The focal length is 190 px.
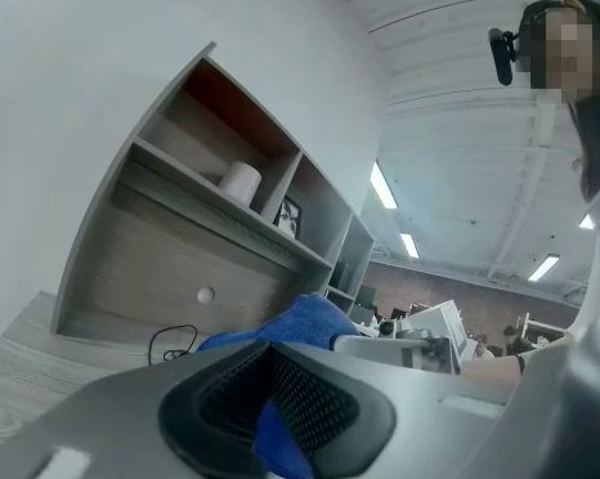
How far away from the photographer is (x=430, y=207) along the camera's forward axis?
303.5 cm

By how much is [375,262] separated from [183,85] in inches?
239.07

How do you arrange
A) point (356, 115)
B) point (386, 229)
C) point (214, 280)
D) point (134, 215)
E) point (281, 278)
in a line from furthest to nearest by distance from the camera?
point (386, 229) → point (356, 115) → point (281, 278) → point (214, 280) → point (134, 215)

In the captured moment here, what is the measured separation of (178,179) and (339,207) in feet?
1.762

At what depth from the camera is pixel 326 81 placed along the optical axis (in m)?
0.770

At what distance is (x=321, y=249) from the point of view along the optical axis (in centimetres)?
70.6

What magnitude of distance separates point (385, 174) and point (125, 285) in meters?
3.192

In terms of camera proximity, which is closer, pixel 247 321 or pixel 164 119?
pixel 164 119

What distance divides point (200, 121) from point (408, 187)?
10.350 ft

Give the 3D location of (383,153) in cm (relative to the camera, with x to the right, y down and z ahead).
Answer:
(112.5, -113.4, 244.6)

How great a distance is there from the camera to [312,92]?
2.335 feet

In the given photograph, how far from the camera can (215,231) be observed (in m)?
0.461

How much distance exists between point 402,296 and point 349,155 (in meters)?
5.105

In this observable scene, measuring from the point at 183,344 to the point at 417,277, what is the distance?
5823mm

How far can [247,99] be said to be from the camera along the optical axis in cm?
35.6

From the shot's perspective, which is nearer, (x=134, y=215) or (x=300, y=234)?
(x=134, y=215)

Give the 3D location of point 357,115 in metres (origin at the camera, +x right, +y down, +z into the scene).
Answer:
(0.332, -0.682, 0.976)

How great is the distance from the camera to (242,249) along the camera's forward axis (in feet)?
1.786

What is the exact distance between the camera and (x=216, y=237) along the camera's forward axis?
481 millimetres

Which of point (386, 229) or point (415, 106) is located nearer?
point (415, 106)

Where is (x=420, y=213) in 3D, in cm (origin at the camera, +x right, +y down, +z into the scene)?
(216.4, -47.7, 328.8)

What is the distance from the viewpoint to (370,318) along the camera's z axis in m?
2.721

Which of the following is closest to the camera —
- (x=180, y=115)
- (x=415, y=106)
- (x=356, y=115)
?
(x=180, y=115)
